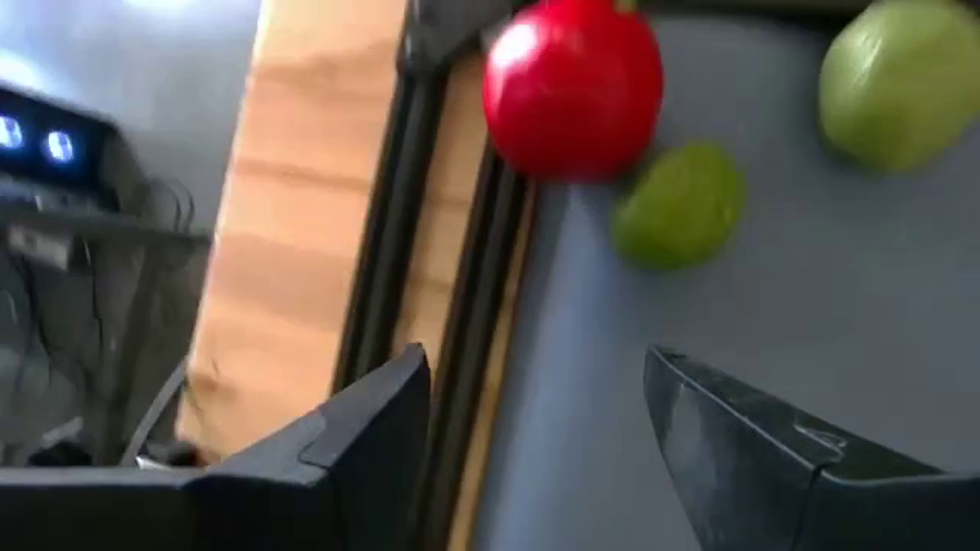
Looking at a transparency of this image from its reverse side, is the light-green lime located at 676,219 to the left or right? Left.
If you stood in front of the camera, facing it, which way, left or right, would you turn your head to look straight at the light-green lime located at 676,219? Left.
